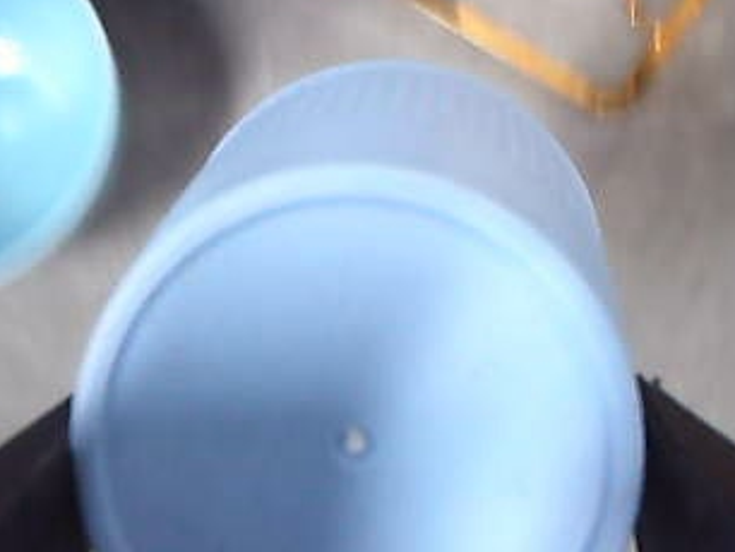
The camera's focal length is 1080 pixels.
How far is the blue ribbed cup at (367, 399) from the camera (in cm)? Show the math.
True size ≈ 5.2 cm
Endpoints: (78, 468), (620, 339)
Size in the image = √((620 - 78)² + (468 - 339)²) = 557 px
Depth = focal length × true size / size in the image = 1080 × 5.2 / 557 = 10.1 cm
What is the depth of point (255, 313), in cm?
10.0
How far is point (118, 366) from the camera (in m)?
0.102
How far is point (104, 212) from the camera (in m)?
0.378
